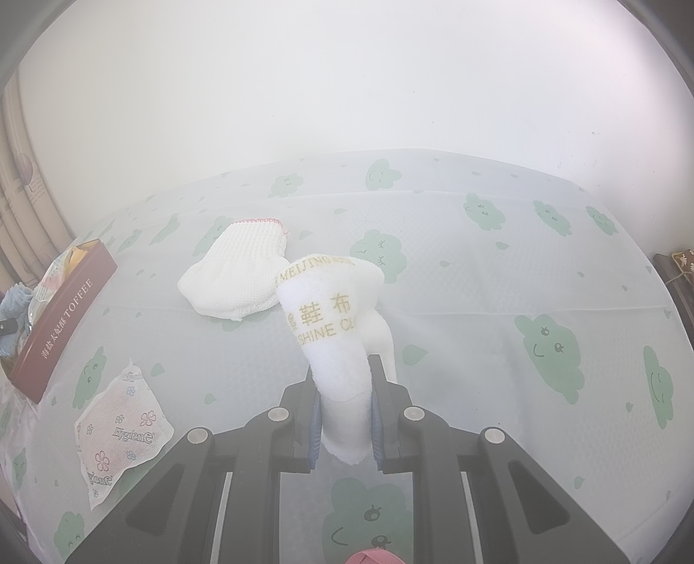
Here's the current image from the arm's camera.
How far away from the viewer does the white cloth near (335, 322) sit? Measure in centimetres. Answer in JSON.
{"result_cm": 9.1}
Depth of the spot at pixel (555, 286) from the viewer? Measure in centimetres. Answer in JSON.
{"result_cm": 16.3}
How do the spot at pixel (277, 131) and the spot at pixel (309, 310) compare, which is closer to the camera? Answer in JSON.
{"result": "spot at pixel (309, 310)"}
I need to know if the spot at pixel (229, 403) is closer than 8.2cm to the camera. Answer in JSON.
{"result": false}
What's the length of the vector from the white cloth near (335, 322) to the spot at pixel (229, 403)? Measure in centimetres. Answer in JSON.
{"result_cm": 9.4}
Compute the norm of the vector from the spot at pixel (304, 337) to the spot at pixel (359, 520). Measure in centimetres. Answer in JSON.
{"result_cm": 8.8}
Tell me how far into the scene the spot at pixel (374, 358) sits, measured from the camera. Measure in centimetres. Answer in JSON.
{"result_cm": 10.4}
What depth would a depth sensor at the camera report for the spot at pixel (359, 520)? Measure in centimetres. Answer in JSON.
{"result_cm": 8.8}
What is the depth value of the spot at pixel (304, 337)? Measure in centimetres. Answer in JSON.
{"result_cm": 9.4}
